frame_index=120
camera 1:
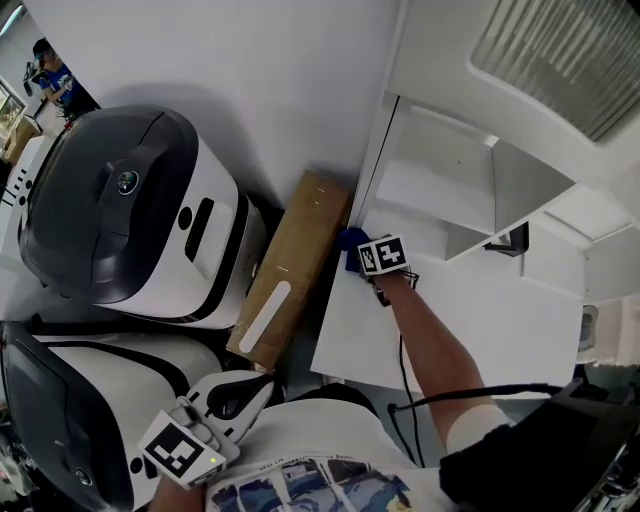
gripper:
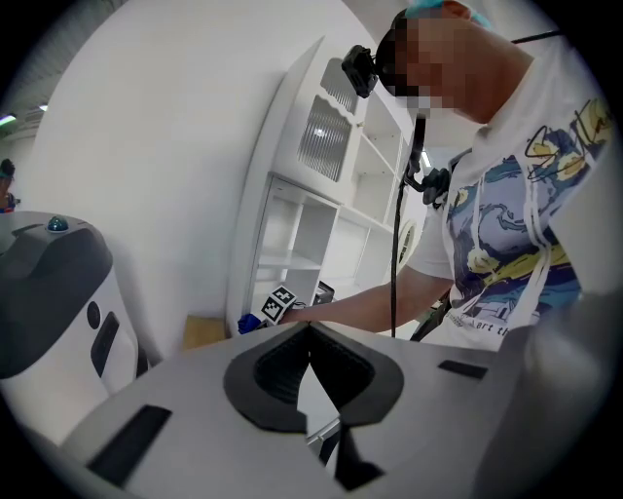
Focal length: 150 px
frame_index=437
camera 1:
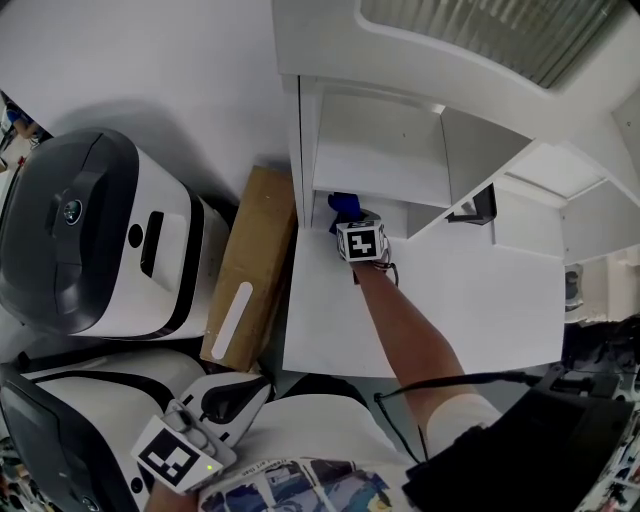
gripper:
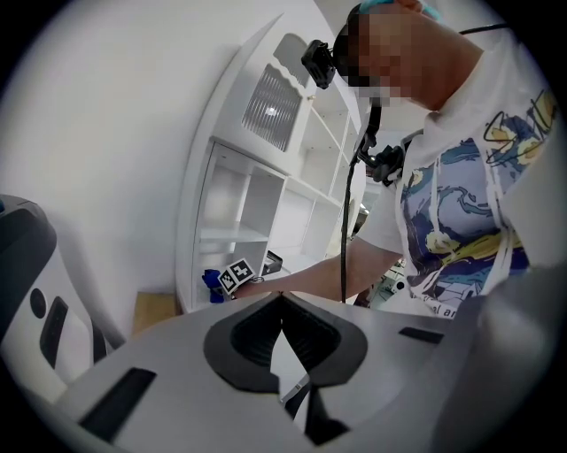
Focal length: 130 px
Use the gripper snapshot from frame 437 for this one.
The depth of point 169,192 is thirty-nine centimetres.
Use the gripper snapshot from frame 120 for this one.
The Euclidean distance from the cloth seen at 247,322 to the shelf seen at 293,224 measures forty-six centimetres.
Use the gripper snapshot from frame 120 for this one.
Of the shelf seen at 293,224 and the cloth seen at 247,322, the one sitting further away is the shelf.
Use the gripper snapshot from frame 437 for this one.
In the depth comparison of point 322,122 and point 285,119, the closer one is point 285,119.
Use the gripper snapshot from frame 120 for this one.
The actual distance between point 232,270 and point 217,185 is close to thirty-two centimetres.
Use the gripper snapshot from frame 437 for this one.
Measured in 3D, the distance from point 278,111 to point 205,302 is sixty-eight centimetres.
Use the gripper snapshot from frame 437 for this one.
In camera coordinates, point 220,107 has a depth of twenty-four centimetres.
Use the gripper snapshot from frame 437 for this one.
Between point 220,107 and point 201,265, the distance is sixty-two centimetres.
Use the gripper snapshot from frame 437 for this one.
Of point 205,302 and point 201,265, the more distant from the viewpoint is point 201,265.
